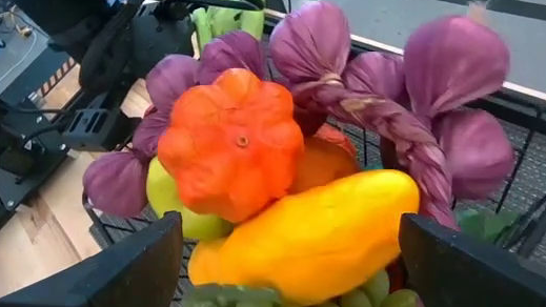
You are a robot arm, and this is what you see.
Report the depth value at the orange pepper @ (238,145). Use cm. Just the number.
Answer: 15.4
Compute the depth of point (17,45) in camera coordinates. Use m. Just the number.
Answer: 2.762
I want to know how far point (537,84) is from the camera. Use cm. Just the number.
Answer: 113.5
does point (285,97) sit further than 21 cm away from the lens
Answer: No.
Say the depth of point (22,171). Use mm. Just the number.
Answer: 486
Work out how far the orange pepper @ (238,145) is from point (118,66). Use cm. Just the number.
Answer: 20.3
